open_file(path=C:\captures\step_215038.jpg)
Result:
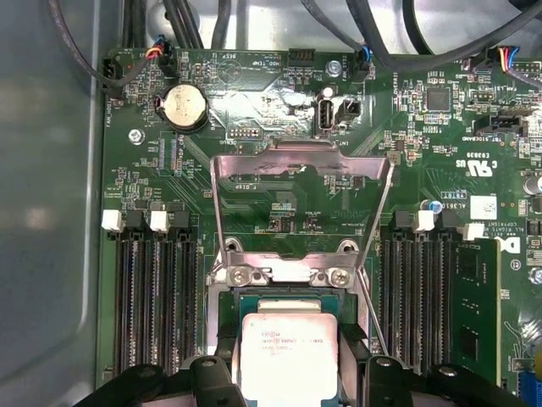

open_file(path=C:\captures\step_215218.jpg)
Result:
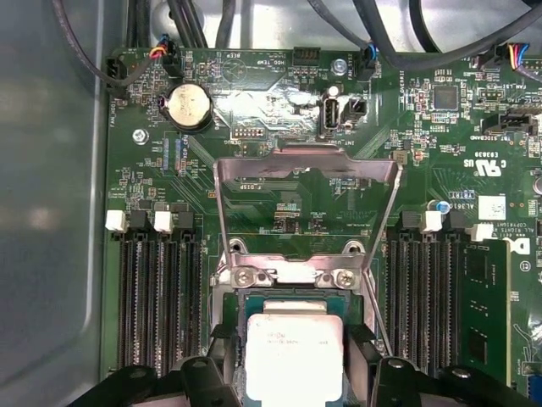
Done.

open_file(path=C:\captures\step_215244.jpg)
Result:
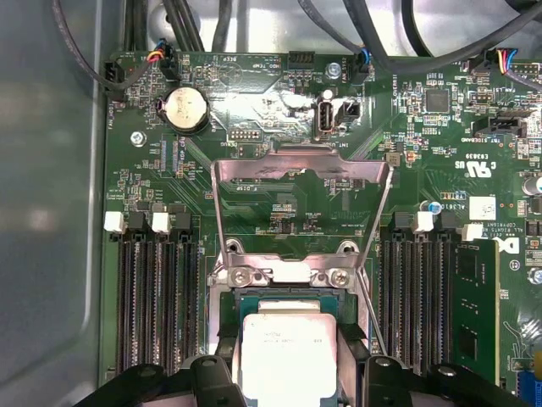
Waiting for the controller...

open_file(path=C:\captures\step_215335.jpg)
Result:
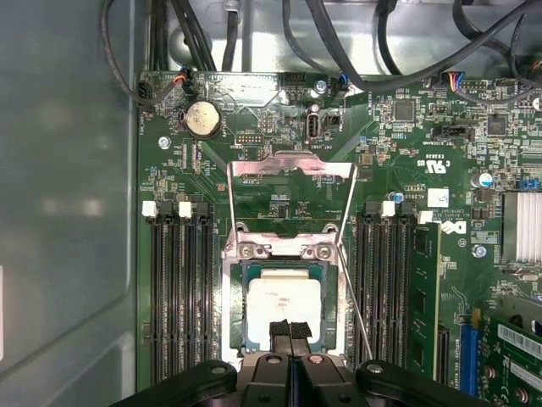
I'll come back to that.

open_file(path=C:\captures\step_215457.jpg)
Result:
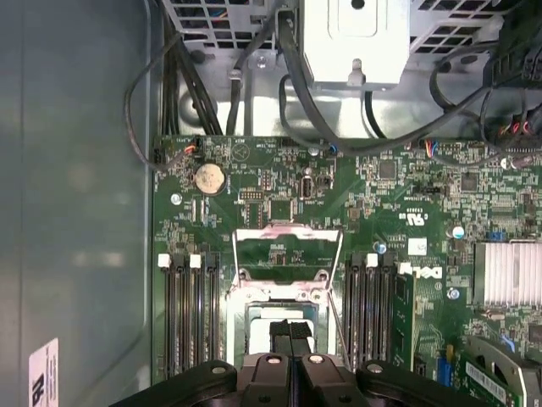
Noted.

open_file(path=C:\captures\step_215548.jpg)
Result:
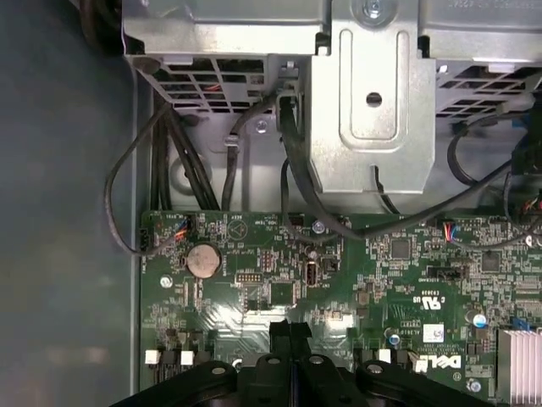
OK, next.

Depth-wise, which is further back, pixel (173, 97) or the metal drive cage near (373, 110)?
Pixel (173, 97).
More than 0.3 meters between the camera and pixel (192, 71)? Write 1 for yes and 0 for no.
0
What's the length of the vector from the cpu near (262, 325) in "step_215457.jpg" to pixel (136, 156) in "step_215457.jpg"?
0.139 meters.
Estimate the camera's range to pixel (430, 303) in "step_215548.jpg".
0.214 meters.
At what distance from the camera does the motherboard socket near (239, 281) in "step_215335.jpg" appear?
0.207 meters.
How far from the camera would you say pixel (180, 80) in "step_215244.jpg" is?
0.166 meters.
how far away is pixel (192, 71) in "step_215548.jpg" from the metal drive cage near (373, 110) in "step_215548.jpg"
0.081 meters.
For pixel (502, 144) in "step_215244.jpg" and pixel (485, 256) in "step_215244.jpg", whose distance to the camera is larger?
Pixel (502, 144) in "step_215244.jpg".
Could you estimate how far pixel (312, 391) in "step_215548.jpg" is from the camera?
0.093 meters.
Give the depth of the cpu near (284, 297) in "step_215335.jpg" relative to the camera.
0.200 meters.
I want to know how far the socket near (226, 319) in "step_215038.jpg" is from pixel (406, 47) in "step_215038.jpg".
0.170 meters.
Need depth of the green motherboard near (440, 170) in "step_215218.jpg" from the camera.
0.162 meters.
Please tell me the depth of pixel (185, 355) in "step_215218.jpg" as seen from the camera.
0.157 meters.
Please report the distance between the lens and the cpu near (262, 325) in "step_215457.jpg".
0.228 meters.
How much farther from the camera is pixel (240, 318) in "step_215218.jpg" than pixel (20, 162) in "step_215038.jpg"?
0.042 meters.
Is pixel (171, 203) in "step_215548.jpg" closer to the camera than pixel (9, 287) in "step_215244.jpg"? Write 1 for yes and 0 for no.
0
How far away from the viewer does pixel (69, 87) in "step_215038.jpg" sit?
0.141 meters.
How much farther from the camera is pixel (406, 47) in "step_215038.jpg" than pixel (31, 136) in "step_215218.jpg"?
0.064 meters.
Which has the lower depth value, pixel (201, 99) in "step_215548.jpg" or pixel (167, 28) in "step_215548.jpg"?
Pixel (167, 28) in "step_215548.jpg".
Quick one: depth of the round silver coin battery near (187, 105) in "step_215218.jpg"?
0.157 meters.
